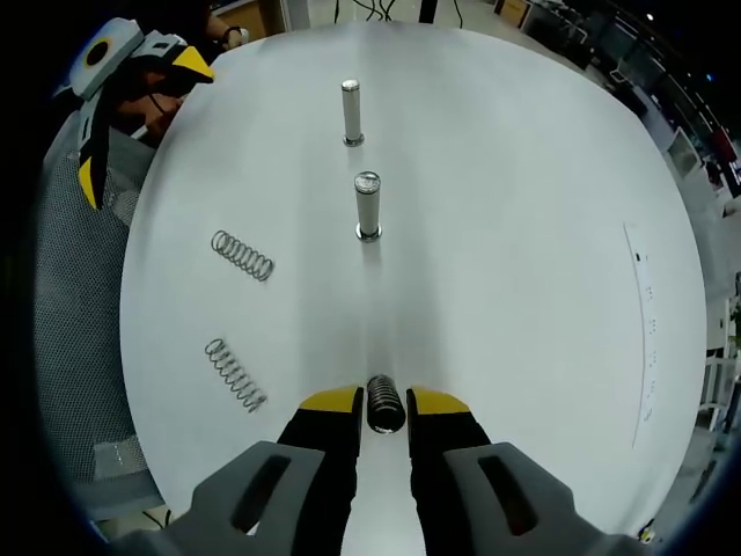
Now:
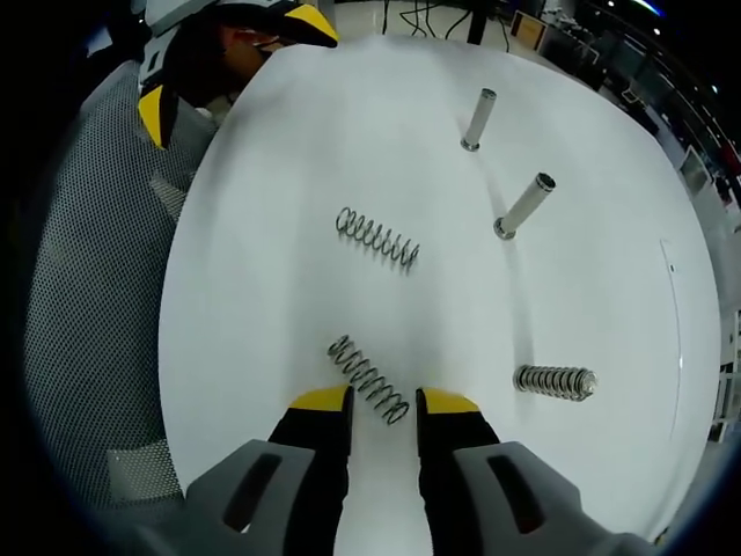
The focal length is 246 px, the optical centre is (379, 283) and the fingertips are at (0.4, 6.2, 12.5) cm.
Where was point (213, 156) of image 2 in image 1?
[150, 183]
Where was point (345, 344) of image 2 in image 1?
[221, 346]
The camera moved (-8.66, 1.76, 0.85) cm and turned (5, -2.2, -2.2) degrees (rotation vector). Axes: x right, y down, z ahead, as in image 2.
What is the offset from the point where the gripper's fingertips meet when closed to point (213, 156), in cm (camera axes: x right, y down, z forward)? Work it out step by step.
In image 1: (150, 183)
Lens distortion: too large to triangulate
Estimated depth ≈ 18.0 cm
Right of the camera ≈ -16.6 cm
Down from the camera ≈ -12.7 cm
From the fingertips = (right, down, depth) - fingertips = (-16.6, -12.7, 18.0) - (0.4, 6.2, 12.5) = (-17.0, -18.9, 5.5) cm
Between the fingers? no
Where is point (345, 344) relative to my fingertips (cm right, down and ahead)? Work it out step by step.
In image 1: (221, 346)
Lens distortion: too large to triangulate
Estimated depth ≈ 13.2 cm
Right of the camera = (x - centre x) × depth / focal length = (345 - 379) × 13.2 / 246 = -1.8 cm
Down from the camera = (y - centre y) × depth / focal length = (344 - 283) × 13.2 / 246 = 3.3 cm
From the fingertips = (right, down, depth) - fingertips = (-1.8, 3.3, 13.2) - (0.4, 6.2, 12.5) = (-2.2, -2.9, 0.7) cm
Between the fingers? no
